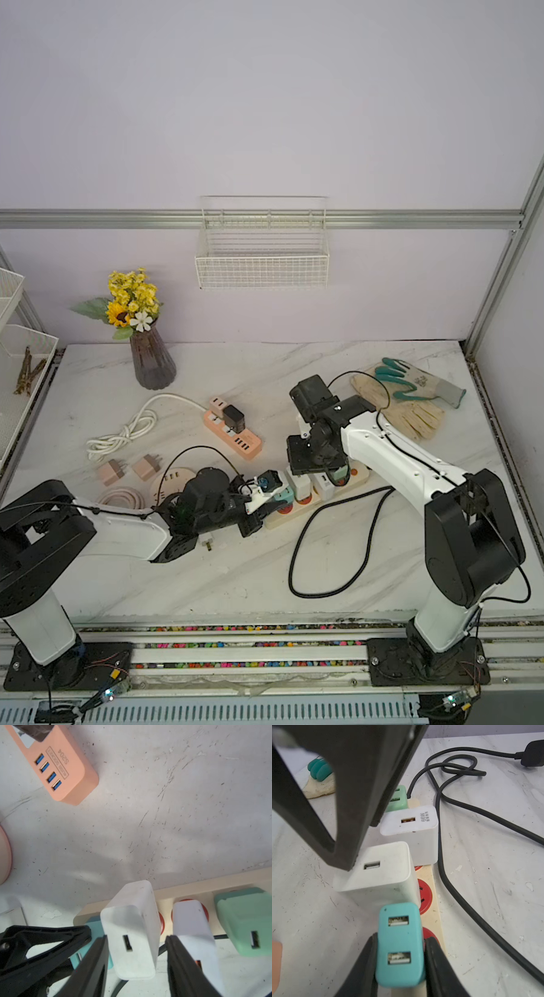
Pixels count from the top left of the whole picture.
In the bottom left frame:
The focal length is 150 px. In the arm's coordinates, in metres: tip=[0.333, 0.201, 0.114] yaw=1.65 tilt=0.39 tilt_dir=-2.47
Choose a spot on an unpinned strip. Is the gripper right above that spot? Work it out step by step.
Unpinned strip: pixel (186, 889)
Spot straight below the gripper: (140, 930)
Gap right in the image ≈ 0.038 m
Gap up in the image ≈ 0.009 m
Image right, in the arm's axes = (cos(yaw), sin(yaw)) = (cos(1.65), sin(1.65)) = (-0.079, 0.997)
Image up, in the arm's axes = (-sin(yaw), cos(yaw)) = (-0.997, -0.079)
Move = gap right * image right + gap up * image up = 0.038 * (-0.079, 0.997) + 0.009 * (-0.997, -0.079) = (-0.012, 0.037) m
Target = tip + move = (0.333, 0.201) + (-0.012, 0.037) = (0.321, 0.238) m
Length of the move = sqrt((-0.012)^2 + 0.037^2) = 0.039 m
Lined up (within 0.02 m)? 0.039 >= 0.02, so no
